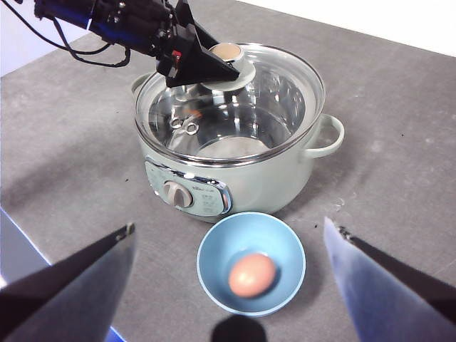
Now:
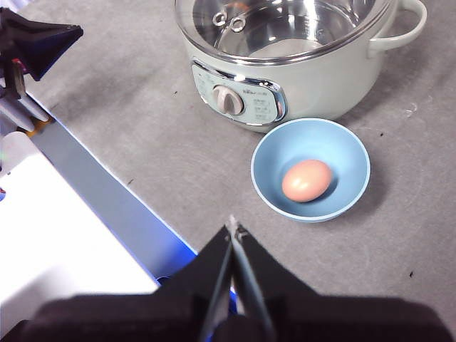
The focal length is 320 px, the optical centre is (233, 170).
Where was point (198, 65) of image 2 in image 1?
[151, 163]
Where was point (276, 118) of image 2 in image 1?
[223, 211]
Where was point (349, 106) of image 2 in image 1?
[287, 201]
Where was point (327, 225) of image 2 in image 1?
[270, 318]
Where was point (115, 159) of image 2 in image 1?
[55, 248]
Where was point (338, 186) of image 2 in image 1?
[280, 280]
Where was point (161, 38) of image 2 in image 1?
[116, 128]
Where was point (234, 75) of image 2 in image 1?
[183, 173]
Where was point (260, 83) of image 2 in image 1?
[208, 182]
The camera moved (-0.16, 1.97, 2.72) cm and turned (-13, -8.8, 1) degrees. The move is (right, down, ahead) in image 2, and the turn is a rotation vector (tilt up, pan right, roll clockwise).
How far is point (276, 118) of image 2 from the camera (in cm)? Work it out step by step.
Match in image 1: (223, 211)
Lens distortion: small
Without the rotation = (223, 211) rotated by (13, 8.8, -1) degrees = (273, 138)
Parallax in y = 138 - 118 = 20 px
Pixels from centre = 138 - 170 = -32 px
Depth = (focal length * move down - pixels from centre * move ahead) / parallax = (320 * 1.97 - (-32) * 2.72) / 20 = (630.4 - (-87.04)) / 20 = 717.44 / 20 = 35.9 cm
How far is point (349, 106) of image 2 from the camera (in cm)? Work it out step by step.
Match in image 1: (287, 201)
Lens distortion: small
Without the rotation = (287, 201) rotated by (13, 8.8, -1) degrees = (340, 126)
Parallax in y = 126 - 106 = 20 px
Pixels from centre = 126 - 170 = -44 px
Depth = (focal length * move down - pixels from centre * move ahead) / parallax = (320 * 1.97 - (-44) * 2.72) / 20 = (630.4 - (-119.68)) / 20 = 750.08 / 20 = 37.5 cm
